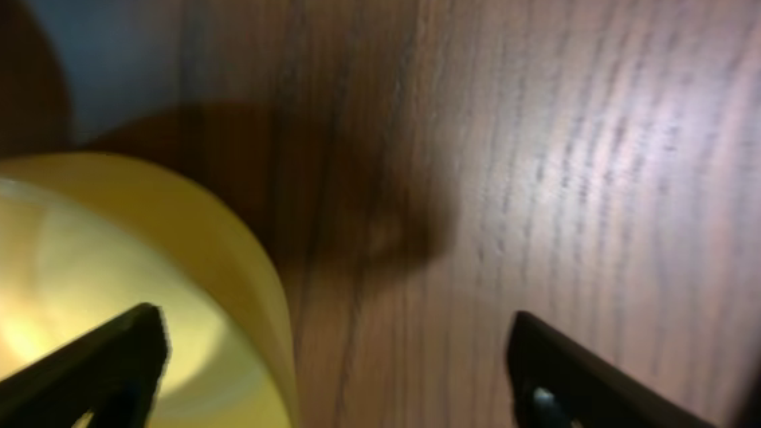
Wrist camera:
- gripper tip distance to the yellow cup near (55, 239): 83 mm
